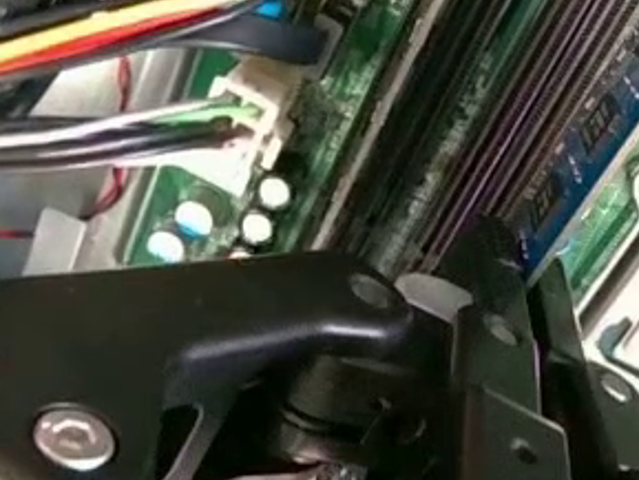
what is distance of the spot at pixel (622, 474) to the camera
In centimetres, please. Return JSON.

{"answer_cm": 10.2}

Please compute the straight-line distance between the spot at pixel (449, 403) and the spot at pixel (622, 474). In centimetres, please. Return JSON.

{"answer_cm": 2.4}

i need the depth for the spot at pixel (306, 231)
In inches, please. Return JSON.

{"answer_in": 7.2}

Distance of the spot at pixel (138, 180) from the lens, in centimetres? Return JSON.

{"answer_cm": 19.9}

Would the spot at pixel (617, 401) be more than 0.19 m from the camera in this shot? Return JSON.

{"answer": false}

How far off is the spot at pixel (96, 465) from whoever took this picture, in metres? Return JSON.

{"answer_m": 0.075}

